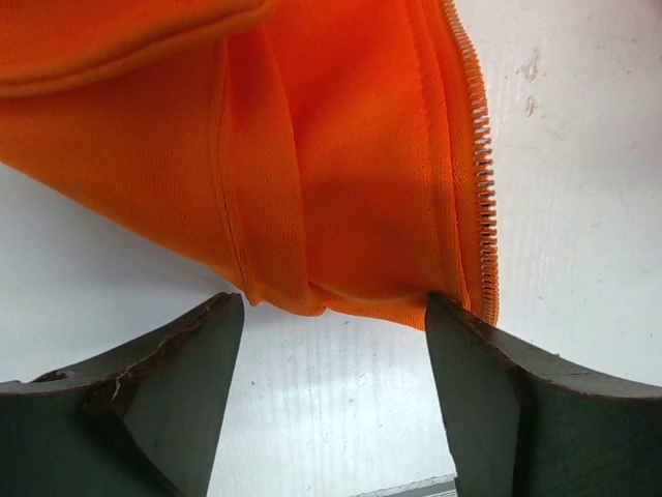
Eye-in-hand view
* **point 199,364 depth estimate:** 10.4 centimeters
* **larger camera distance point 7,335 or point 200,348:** Point 7,335
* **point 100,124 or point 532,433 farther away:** Point 100,124
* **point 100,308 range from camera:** 14.6 centimeters
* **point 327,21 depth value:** 11.7 centimeters
